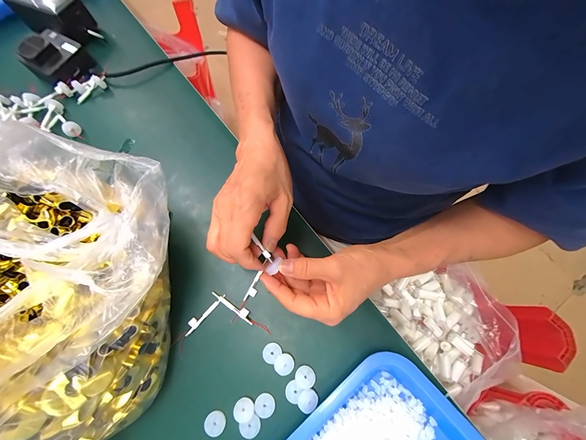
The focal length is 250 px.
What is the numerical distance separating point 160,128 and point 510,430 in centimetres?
95.4

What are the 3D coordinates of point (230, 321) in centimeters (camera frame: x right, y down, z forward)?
(-7.2, 11.7, 29.5)

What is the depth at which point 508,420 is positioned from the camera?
591mm

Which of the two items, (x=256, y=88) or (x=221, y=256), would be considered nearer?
(x=221, y=256)

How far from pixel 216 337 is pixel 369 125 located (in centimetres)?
27.4

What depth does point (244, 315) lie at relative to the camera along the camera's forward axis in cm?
29.0

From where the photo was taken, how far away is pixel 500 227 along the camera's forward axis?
0.901ft

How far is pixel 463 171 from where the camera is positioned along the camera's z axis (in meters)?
0.204

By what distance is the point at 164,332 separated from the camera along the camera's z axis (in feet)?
0.862

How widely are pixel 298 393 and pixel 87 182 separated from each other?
0.987ft

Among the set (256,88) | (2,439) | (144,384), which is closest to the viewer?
(2,439)

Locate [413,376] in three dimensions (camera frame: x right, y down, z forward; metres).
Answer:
(0.123, 0.160, 0.260)

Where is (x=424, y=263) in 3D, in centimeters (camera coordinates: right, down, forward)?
(13.5, 4.5, 25.9)

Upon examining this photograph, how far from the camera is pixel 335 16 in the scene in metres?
0.189

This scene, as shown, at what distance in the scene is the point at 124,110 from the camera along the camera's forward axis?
402 mm

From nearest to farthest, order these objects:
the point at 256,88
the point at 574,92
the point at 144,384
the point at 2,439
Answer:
1. the point at 574,92
2. the point at 2,439
3. the point at 144,384
4. the point at 256,88

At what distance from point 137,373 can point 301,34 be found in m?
0.328

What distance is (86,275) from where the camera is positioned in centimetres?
20.1

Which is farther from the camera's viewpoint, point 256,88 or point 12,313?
point 256,88

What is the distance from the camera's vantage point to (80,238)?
0.671 feet

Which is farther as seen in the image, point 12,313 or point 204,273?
point 204,273

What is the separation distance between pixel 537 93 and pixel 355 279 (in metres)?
0.178

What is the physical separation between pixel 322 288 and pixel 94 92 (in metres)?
0.463
